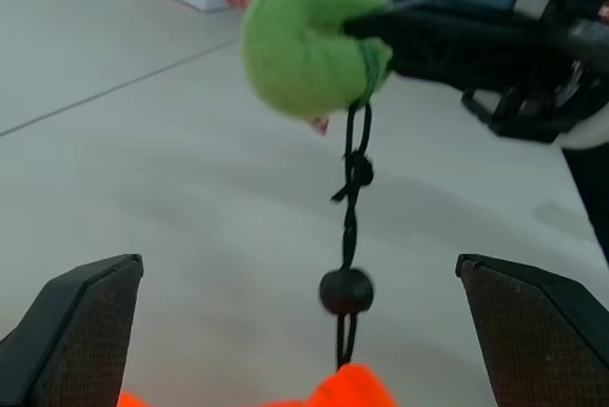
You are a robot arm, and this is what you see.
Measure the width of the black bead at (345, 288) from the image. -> Looks like 1.6 cm.
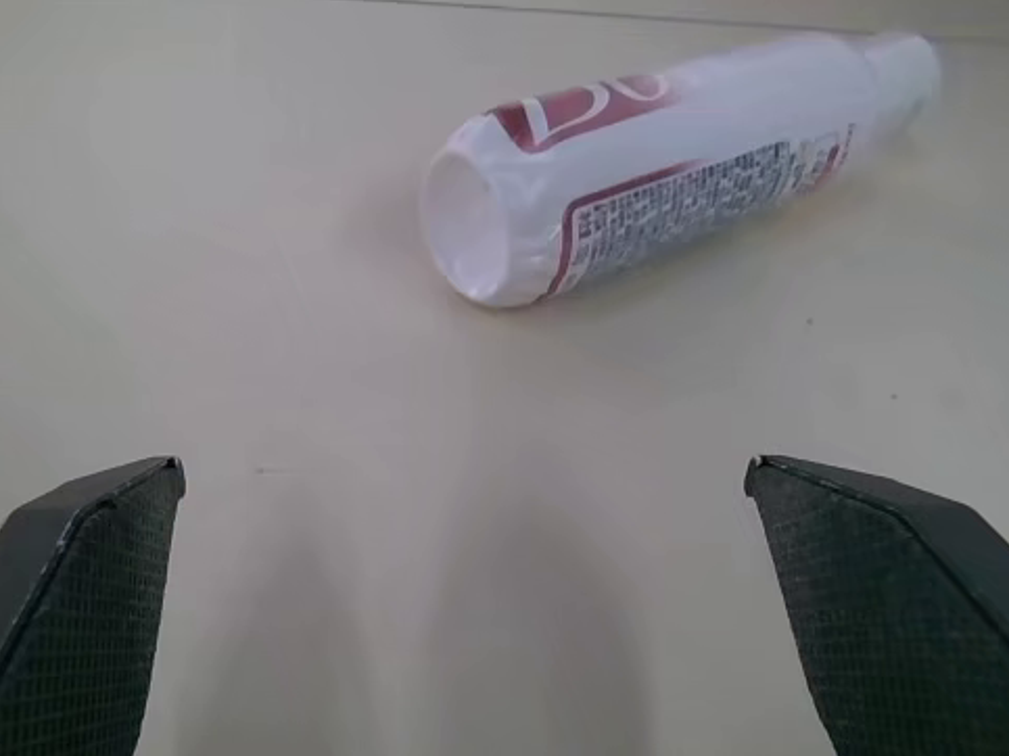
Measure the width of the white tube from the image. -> Looks like 3.7 cm.
